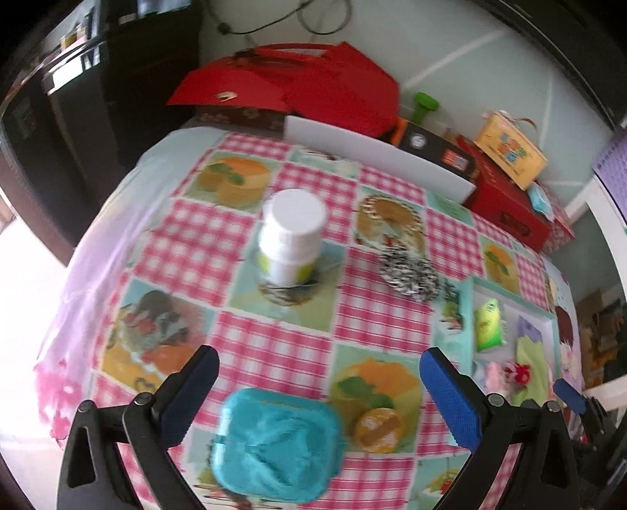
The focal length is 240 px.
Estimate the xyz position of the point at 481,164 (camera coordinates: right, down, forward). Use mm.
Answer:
(419, -238, 470)

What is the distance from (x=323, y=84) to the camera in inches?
13.60

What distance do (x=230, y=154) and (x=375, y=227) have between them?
252 mm

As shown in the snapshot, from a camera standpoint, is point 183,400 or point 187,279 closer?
point 183,400

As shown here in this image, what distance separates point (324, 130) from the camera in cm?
40.6

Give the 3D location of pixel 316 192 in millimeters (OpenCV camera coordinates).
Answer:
(4, -89, 337)

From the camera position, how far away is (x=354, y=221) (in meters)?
0.324

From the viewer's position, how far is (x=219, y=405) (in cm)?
18.2

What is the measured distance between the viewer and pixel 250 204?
306 mm

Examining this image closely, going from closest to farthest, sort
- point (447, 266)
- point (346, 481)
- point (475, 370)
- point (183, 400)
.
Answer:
1. point (183, 400)
2. point (346, 481)
3. point (475, 370)
4. point (447, 266)

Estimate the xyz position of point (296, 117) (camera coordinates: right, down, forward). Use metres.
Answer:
(-0.032, -0.257, 0.399)

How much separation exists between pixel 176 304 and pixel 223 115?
1.694 feet

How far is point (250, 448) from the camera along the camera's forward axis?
10.8 centimetres

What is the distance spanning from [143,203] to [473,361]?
479 mm

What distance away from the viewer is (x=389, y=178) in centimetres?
38.6

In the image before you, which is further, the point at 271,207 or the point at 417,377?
the point at 417,377

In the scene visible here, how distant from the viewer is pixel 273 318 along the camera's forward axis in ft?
0.783

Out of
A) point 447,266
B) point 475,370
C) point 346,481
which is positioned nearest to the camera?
point 346,481

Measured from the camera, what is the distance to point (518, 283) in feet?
1.108

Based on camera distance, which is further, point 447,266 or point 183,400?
point 447,266

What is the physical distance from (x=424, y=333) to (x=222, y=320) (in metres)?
0.230

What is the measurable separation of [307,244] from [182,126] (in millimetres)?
601

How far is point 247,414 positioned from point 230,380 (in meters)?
0.089
